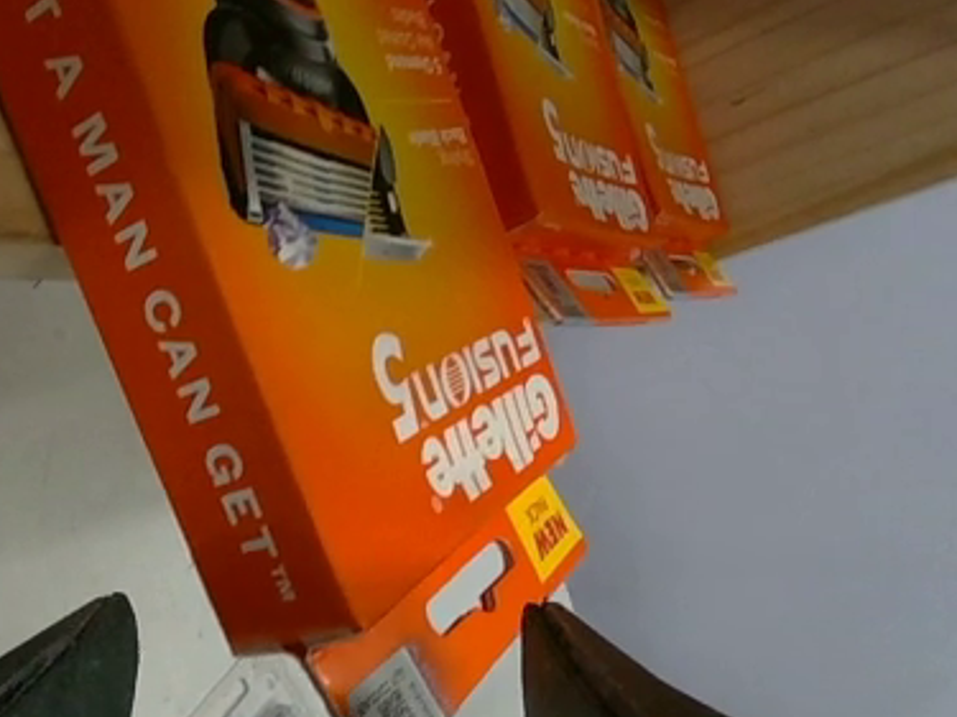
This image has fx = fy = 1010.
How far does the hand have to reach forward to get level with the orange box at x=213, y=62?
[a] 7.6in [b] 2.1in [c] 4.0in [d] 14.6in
b
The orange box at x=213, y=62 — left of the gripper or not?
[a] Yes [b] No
a
